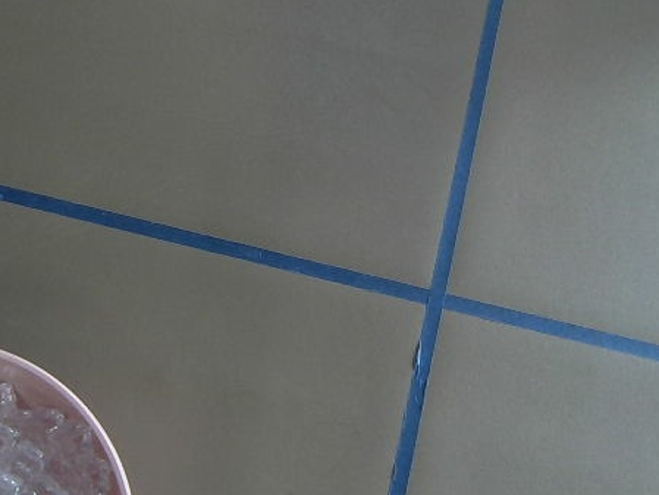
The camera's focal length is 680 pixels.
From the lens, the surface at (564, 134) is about 47.3cm away.
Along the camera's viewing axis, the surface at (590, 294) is 45.1cm out.
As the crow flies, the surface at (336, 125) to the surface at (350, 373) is 16.5cm.
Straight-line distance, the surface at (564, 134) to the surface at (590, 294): 11.1cm.
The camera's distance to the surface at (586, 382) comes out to 43.9cm.
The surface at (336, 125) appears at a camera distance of 46.0cm.
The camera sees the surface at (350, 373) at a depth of 42.6cm.
